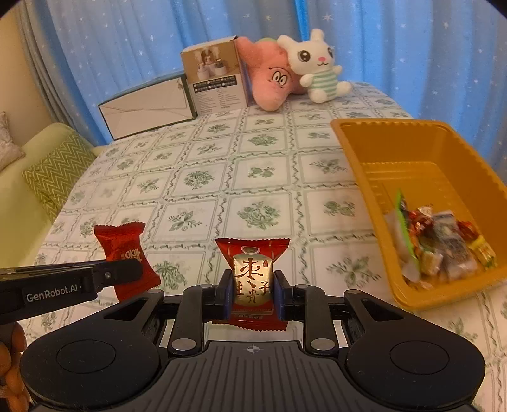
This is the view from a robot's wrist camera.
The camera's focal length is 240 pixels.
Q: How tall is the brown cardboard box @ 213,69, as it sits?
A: approx. 0.174 metres
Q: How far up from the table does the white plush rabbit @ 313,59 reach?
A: approx. 0.157 metres
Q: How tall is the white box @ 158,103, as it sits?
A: approx. 0.116 metres
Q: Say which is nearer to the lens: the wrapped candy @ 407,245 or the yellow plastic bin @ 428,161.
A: the wrapped candy
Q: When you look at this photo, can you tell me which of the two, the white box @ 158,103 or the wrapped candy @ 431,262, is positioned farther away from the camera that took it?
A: the white box
